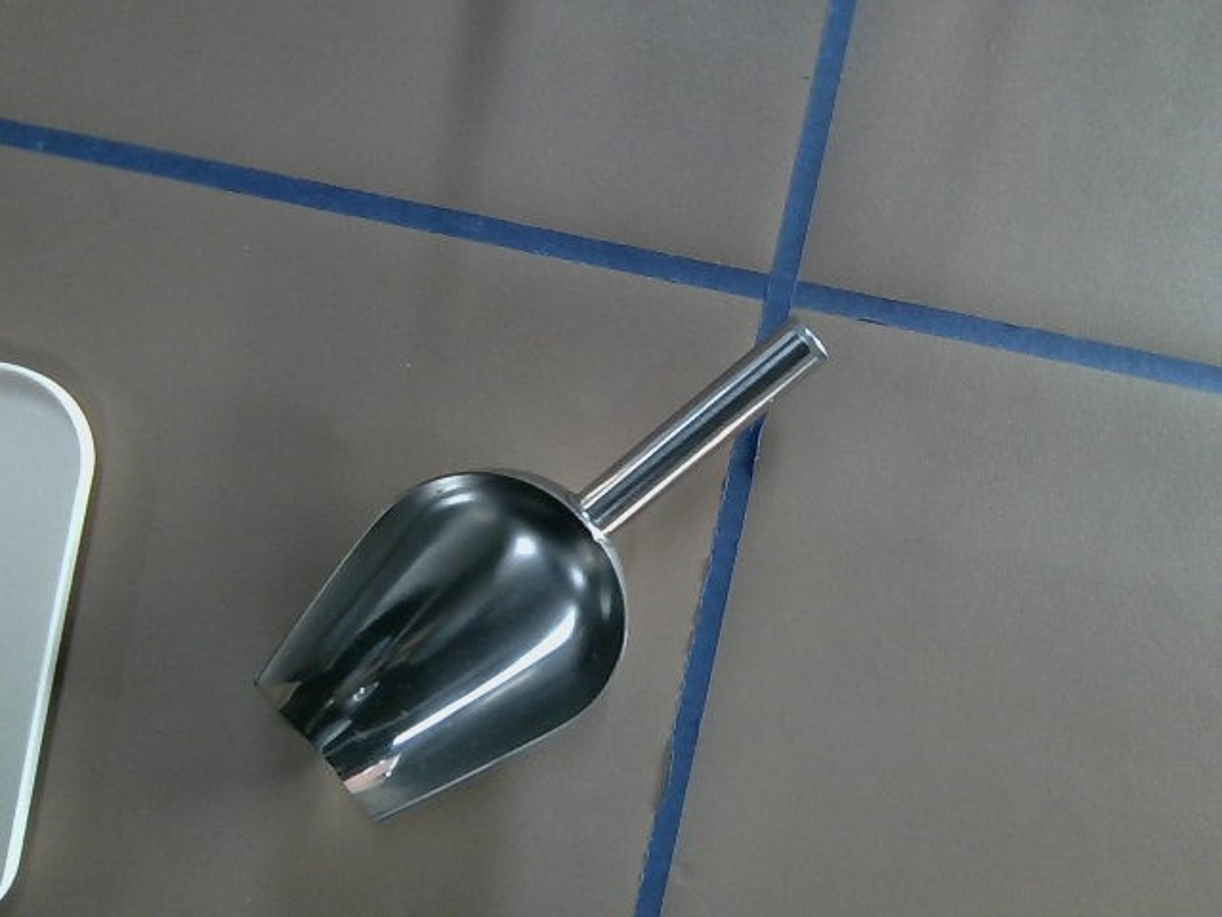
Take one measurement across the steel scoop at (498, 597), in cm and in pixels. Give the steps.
Physical size ≈ 23.6 cm
Edges: (321, 752), (806, 329)
Size in the image = √((806 - 321)² + (752 - 329)²) = 644 px
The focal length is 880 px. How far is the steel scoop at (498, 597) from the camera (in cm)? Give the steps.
Distance from the camera = focal length · physical size / size in the image = 880 · 23.6 / 644 = 32.2 cm
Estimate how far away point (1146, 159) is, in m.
0.33
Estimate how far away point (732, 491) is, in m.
0.34
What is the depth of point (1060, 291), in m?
0.34
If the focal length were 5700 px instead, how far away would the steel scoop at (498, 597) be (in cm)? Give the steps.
Distance from the camera = focal length · physical size / size in the image = 5700 · 23.6 / 644 = 208.9 cm
